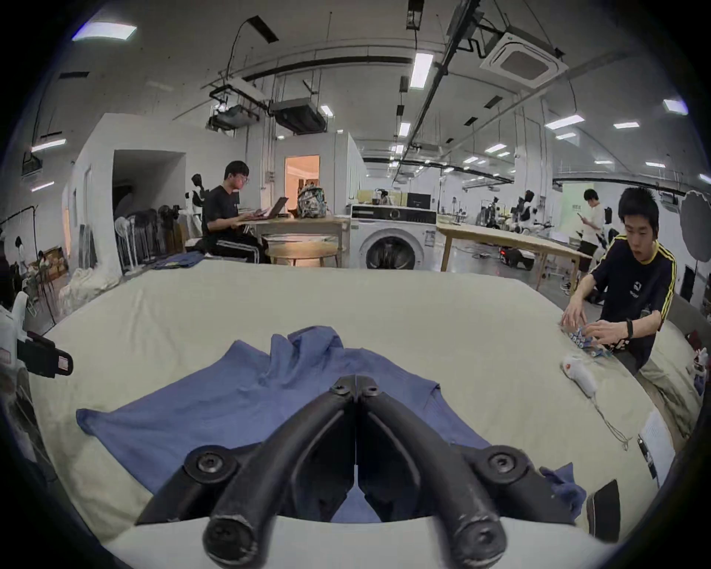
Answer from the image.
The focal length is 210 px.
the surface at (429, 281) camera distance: 82.4 cm
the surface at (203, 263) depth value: 93.5 cm
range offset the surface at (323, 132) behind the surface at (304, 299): 457.5 cm
